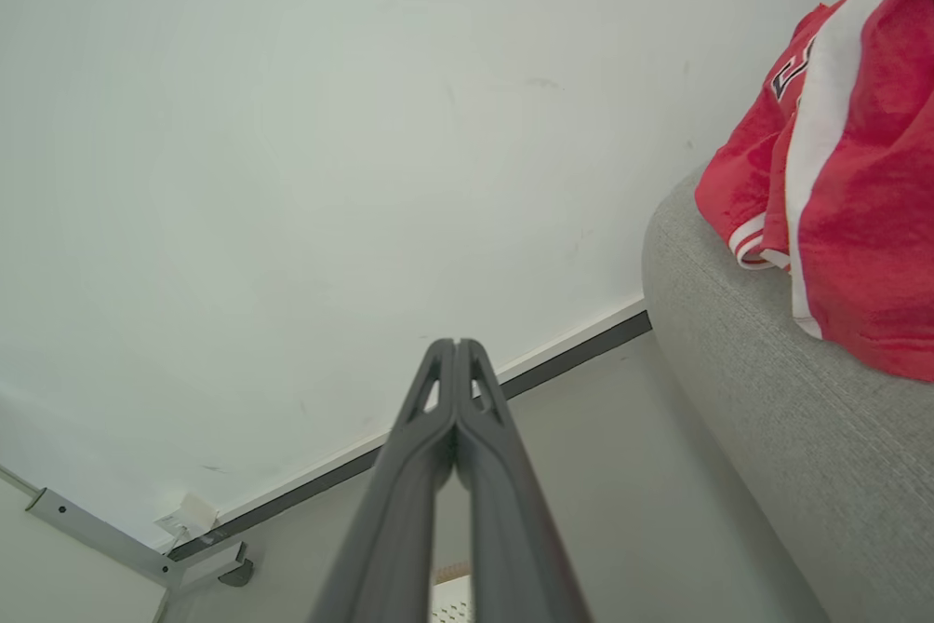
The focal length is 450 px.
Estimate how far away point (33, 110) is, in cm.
55.5
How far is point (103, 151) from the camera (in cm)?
58.6
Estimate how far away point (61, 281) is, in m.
0.687
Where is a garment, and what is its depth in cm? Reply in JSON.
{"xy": [877, 186], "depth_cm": 17.1}
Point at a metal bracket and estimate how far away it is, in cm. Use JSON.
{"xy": [207, 565], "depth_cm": 87.2}
